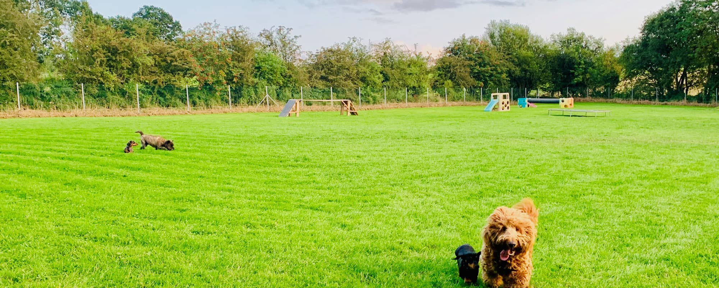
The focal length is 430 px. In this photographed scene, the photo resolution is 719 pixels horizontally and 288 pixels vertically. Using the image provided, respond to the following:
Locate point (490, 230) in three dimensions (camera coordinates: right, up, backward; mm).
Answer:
(812, -536, -2658)

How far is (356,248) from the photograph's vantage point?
11.5 ft

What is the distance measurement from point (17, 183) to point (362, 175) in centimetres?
438

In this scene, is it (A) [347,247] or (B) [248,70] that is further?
(B) [248,70]

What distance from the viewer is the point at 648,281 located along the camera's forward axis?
9.62ft

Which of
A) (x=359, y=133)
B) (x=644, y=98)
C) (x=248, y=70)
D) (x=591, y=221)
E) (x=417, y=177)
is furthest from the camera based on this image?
(x=644, y=98)

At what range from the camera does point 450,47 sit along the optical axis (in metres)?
45.1

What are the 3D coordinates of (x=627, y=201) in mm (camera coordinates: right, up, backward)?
(3087, -661, -4945)

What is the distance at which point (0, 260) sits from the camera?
3.02 meters

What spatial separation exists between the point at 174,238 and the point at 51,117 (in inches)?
749

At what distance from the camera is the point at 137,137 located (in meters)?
10.9

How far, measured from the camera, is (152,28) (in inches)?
1671

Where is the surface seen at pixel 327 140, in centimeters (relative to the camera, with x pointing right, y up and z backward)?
(-80, 8, -1063)

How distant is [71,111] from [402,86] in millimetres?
25976

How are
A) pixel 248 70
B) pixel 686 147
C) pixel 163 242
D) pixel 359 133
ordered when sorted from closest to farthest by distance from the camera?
pixel 163 242 < pixel 686 147 < pixel 359 133 < pixel 248 70

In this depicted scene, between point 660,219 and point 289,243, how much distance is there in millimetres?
3628

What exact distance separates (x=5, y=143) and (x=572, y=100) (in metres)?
30.3

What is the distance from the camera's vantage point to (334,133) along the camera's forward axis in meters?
12.3

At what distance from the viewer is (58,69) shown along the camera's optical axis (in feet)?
86.5

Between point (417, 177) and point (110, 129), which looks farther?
point (110, 129)

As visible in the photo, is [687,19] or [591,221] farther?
[687,19]

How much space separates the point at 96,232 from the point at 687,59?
42093 mm

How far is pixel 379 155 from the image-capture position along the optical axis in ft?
27.3
